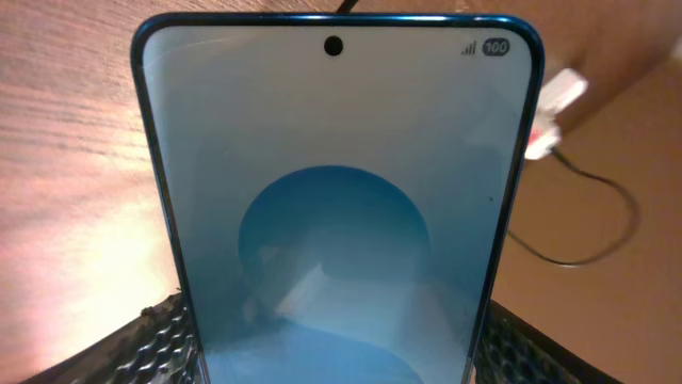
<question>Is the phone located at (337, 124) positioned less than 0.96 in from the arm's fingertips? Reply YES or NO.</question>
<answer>NO</answer>
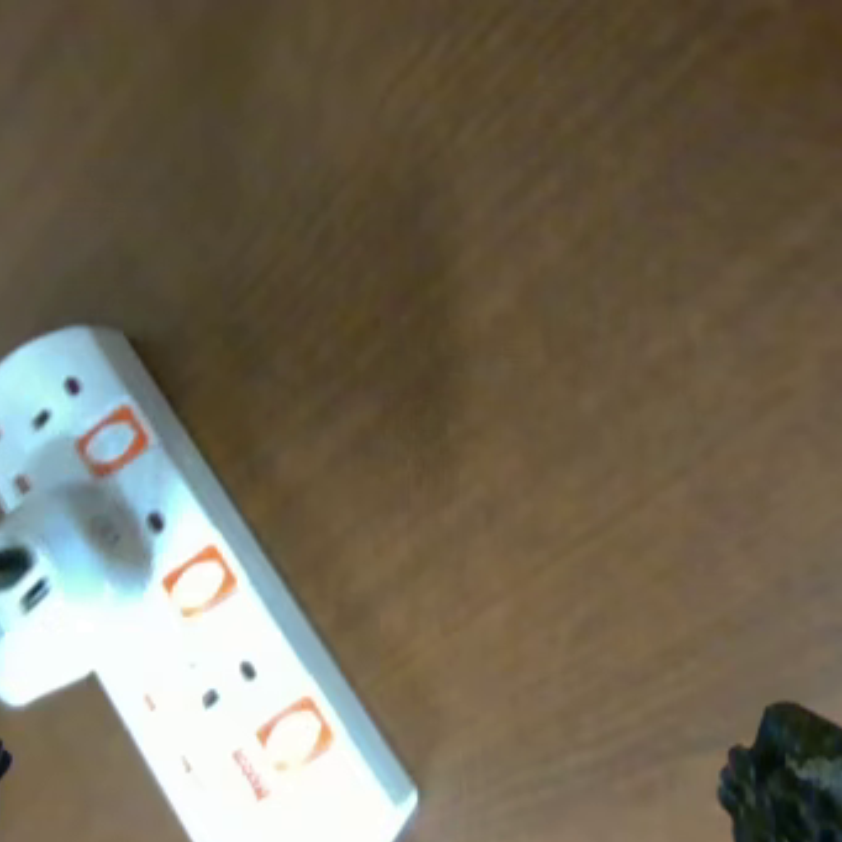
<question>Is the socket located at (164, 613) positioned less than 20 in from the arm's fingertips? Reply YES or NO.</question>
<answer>YES</answer>
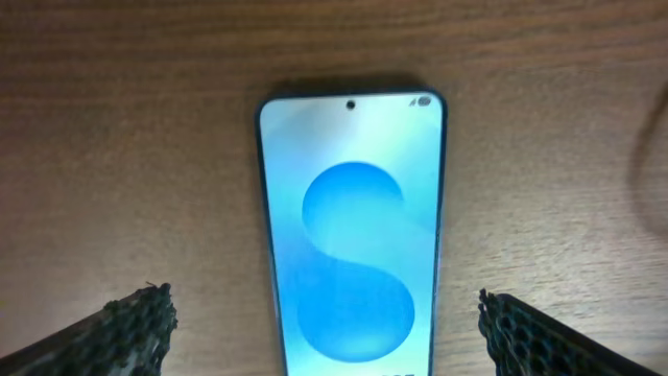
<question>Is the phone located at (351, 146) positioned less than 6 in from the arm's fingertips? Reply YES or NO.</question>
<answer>YES</answer>
